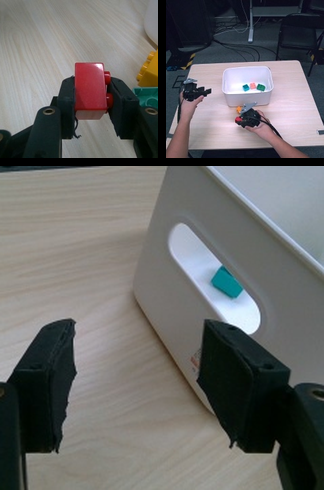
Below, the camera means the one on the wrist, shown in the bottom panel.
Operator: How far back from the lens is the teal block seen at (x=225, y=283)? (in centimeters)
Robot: It's 31.8 cm away.
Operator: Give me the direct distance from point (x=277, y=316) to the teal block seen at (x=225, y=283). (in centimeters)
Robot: Roughly 16.5 cm in a straight line.
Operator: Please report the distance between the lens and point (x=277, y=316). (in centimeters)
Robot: 15.7 cm.
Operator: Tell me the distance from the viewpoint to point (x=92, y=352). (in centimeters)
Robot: 24.5 cm.
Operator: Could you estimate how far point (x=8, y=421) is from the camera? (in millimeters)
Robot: About 57 mm.
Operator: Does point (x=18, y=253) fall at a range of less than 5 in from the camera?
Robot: No.
